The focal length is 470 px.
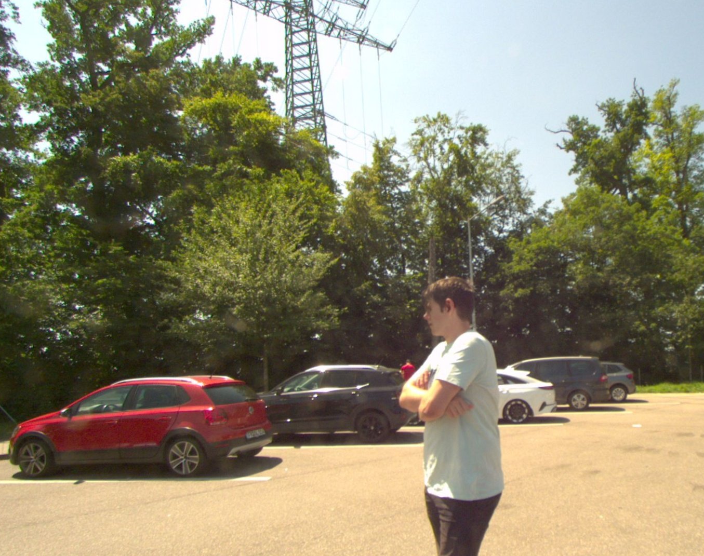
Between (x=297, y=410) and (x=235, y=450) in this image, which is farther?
(x=297, y=410)

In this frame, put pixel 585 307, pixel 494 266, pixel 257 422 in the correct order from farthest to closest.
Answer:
pixel 494 266
pixel 585 307
pixel 257 422

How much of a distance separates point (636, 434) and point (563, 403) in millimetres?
4276

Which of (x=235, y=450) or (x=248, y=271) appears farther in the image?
(x=248, y=271)

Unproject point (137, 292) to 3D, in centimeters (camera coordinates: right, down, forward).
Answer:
(-853, 86, 2311)

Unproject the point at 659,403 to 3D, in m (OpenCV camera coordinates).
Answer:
(11.00, 4.27, 14.52)

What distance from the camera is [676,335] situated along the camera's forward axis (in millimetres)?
24554

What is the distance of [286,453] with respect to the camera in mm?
9622

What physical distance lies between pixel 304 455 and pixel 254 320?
863 cm

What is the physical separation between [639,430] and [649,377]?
2434 centimetres

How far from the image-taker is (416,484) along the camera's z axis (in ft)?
6.29

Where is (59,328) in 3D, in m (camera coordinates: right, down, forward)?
(-11.61, 2.42, 23.38)

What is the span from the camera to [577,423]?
36.3 feet

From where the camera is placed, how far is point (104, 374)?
75.4 ft

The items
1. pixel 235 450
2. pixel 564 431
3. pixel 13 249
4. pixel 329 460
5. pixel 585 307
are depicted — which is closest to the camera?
pixel 235 450

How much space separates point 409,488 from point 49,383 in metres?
23.0

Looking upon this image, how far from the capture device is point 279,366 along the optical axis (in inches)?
932

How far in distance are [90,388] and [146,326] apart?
334cm

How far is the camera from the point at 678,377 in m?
27.8

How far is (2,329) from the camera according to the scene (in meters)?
15.9

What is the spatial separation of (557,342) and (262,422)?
66.1 ft

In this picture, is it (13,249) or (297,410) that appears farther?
(13,249)

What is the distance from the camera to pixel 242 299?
17607mm
